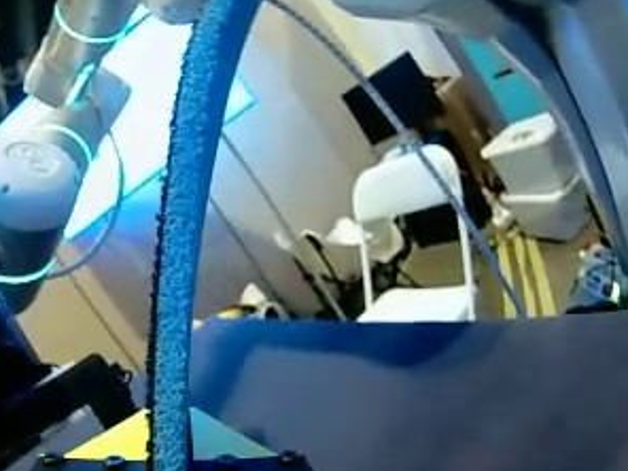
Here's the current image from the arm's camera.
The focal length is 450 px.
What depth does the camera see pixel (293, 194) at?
249cm
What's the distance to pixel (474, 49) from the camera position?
202cm
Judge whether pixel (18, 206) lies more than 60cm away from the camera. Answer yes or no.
no
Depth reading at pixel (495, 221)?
238cm
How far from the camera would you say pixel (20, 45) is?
381cm
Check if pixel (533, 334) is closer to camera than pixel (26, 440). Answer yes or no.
no
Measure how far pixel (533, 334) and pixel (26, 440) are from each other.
38cm
